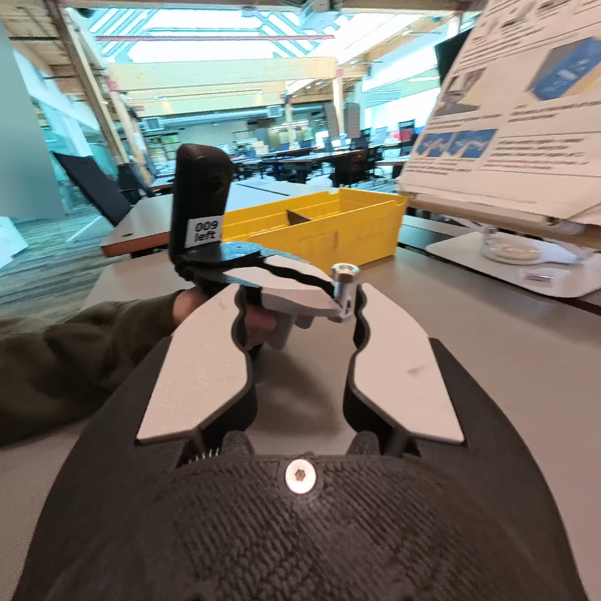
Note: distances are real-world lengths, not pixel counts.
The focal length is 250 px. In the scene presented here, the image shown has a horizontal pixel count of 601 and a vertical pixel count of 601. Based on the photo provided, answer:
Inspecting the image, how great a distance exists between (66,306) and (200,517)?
9.588ft

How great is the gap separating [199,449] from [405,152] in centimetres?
492.5

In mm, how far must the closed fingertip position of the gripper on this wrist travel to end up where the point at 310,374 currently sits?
137

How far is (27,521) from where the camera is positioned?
0.172 metres

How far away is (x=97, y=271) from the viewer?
9.447 ft

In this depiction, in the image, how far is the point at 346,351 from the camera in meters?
0.274

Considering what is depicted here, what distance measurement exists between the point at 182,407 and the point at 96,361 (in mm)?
242

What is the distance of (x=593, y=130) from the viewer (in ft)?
0.771

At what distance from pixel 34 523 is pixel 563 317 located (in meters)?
0.498

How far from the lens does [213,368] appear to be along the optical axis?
0.256 feet

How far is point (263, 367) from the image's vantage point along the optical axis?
0.269m

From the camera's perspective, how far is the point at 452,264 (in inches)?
16.34

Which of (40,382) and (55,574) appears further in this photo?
(40,382)

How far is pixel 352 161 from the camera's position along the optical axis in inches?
131.53

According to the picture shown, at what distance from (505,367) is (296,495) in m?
0.264

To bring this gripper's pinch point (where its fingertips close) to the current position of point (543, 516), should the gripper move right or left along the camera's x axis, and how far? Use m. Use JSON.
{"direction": "right", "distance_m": 0.046}

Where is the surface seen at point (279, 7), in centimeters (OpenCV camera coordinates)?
(-33.3, -477.3, 410.1)

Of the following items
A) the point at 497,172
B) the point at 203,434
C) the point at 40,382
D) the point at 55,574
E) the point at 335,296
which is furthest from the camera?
the point at 497,172

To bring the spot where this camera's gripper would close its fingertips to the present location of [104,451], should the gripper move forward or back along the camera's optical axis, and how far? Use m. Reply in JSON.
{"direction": "back", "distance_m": 0.087}

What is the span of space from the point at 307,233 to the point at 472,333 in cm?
23.9

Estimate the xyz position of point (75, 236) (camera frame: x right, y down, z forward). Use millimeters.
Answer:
(-4066, -1164, 4564)

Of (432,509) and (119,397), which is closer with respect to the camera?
(432,509)

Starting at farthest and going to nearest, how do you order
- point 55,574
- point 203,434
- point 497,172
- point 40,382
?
point 497,172
point 40,382
point 203,434
point 55,574

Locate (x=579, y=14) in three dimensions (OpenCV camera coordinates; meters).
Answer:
(0.290, -0.298, 0.262)

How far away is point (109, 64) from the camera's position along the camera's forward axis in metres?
4.960

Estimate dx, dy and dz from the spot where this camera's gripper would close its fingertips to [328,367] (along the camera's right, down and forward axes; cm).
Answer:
(2.9, 7.6, 11.4)
